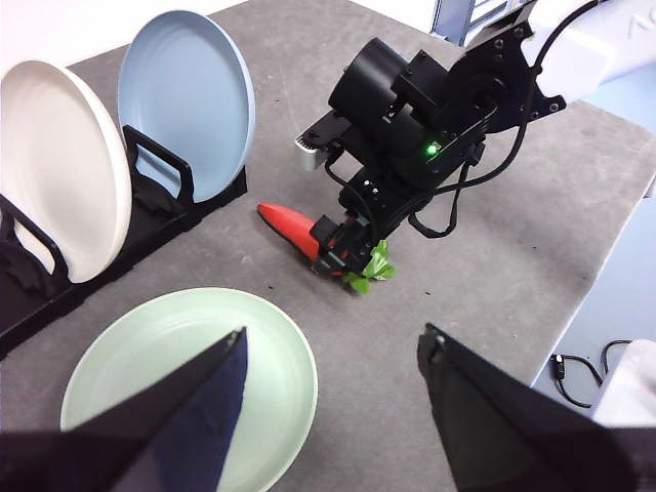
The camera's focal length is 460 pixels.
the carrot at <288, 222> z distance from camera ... 51.8 centimeters
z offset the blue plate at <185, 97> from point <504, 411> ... 43.8 centimeters
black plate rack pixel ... <154, 220>
